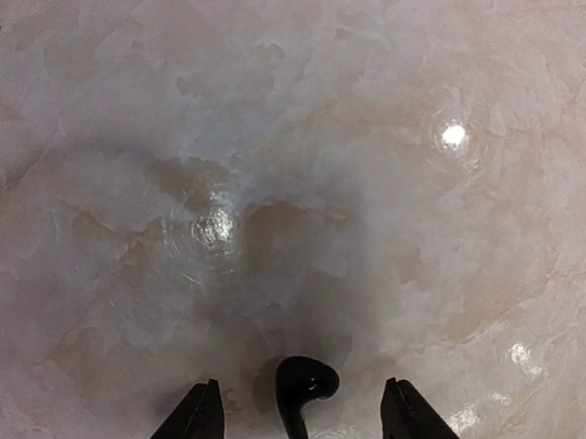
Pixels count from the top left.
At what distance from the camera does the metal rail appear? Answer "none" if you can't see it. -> none
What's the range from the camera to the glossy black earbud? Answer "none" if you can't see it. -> 10.4 cm
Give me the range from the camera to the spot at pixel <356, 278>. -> 11.7 cm
